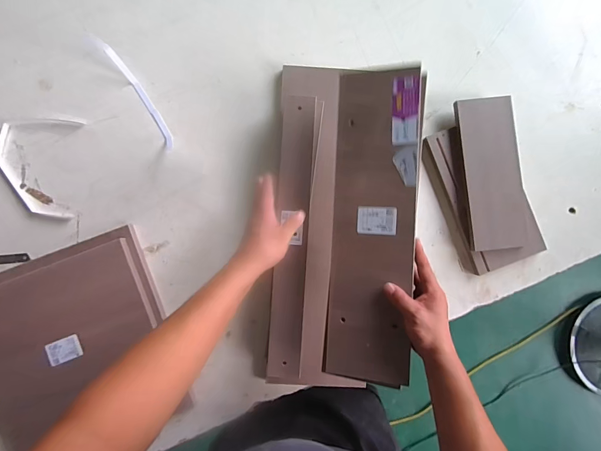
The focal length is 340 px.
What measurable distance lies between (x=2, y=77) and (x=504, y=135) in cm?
105.3

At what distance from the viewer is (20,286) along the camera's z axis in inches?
28.19

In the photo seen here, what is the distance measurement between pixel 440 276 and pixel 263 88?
550 mm

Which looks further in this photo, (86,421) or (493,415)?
(493,415)

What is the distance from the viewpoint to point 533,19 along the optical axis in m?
0.747

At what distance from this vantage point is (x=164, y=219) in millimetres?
718

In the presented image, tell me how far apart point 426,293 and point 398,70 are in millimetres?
357

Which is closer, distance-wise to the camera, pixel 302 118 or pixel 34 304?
pixel 302 118

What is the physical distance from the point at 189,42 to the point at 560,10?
0.858 meters

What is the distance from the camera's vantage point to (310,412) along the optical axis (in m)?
0.662

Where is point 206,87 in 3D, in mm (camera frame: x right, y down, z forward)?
(-197, -293, 726)

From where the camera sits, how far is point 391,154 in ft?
1.752

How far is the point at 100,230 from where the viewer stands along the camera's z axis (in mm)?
731

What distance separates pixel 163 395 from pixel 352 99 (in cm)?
49.5

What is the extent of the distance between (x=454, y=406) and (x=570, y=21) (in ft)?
2.937

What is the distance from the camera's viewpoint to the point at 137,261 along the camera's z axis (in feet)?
2.266

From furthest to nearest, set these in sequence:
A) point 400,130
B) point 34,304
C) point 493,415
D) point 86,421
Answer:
point 493,415 → point 34,304 → point 400,130 → point 86,421

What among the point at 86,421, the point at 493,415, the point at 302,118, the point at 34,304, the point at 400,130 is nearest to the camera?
the point at 86,421

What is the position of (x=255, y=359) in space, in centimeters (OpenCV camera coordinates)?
(-8.9, 27.3, 69.6)

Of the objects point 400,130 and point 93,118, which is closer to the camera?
point 400,130

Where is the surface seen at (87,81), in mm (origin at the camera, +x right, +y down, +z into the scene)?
(-440, -301, 732)

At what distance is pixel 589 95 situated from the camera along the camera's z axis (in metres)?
0.745

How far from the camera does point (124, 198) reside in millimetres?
724
